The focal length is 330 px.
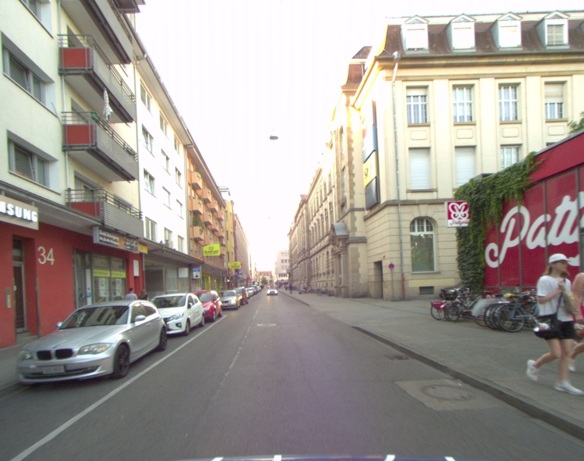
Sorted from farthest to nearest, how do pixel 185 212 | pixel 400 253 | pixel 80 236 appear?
pixel 185 212 → pixel 400 253 → pixel 80 236

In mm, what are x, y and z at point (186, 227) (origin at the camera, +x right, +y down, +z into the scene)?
(-9877, -131, 31268)

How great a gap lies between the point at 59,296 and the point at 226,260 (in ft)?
156

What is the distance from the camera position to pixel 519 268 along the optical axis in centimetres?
1113

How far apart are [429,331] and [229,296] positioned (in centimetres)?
1788

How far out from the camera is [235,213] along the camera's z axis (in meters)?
74.8

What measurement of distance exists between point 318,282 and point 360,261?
24.3 m

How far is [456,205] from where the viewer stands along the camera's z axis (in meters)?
13.4

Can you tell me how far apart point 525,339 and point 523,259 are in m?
7.79

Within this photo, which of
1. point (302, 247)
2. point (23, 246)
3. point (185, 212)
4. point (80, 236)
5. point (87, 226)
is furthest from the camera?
point (302, 247)

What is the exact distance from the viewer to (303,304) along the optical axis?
28.1 meters

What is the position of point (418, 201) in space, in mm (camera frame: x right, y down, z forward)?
(8992, -1852, 25116)

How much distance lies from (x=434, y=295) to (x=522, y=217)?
14.3m

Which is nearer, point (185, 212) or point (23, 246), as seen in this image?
point (23, 246)

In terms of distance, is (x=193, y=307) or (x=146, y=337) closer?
(x=146, y=337)

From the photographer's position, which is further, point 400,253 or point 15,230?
point 400,253

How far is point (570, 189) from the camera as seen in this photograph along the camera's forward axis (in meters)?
9.53

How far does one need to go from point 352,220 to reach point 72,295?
2329 centimetres

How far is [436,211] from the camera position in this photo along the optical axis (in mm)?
25270

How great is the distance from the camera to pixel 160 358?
8012mm

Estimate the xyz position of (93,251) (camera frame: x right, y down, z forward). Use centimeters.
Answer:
(-843, 90, 1385)

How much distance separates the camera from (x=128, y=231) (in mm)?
14203

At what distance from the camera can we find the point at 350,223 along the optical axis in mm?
30934
